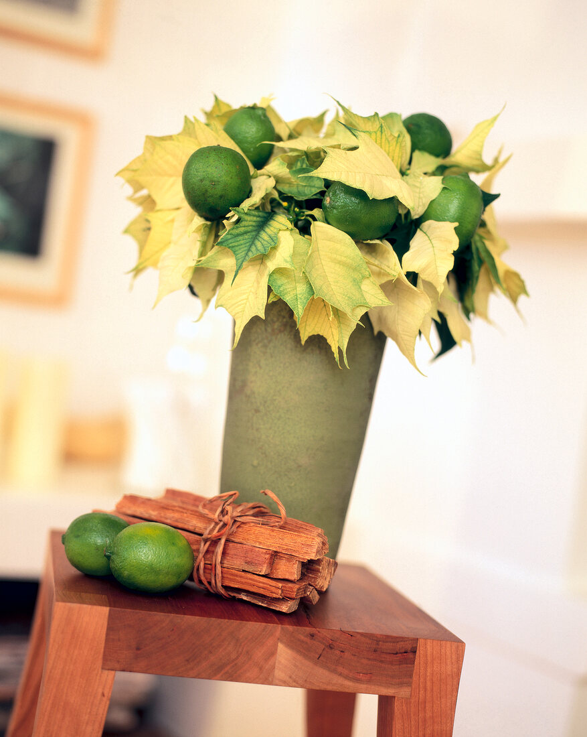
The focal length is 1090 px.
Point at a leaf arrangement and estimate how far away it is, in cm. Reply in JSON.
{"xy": [313, 244], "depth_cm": 76.7}
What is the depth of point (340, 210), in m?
0.772
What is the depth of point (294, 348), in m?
0.828
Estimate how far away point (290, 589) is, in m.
0.753
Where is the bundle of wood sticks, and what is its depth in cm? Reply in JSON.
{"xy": [242, 546], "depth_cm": 76.6}
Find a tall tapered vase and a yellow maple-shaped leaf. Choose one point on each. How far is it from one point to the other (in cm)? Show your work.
Tall tapered vase: at (298, 419), depth: about 82.7 cm
Yellow maple-shaped leaf: at (401, 315), depth: about 81.1 cm
Gap across the image: about 11.0 cm
Depth gap = 82.7 - 81.1 = 1.6 cm
Distance = sqrt(gap across the image^2 + depth gap^2) = sqrt(11.0^2 + 1.6^2) = 11.1 cm
